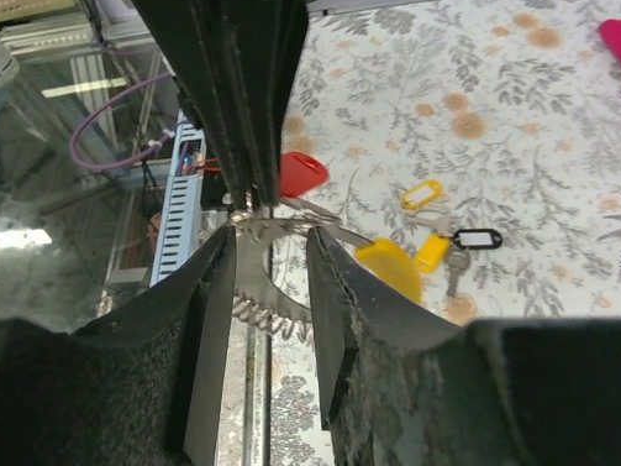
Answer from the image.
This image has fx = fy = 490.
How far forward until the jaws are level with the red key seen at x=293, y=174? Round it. 4 cm
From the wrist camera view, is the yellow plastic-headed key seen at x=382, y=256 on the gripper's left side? nope
